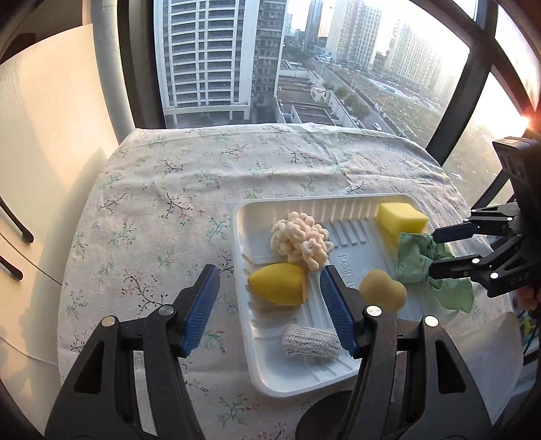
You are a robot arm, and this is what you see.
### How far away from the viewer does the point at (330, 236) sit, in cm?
24.7

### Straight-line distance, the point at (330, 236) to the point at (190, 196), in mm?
186

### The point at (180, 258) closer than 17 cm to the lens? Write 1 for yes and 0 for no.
0

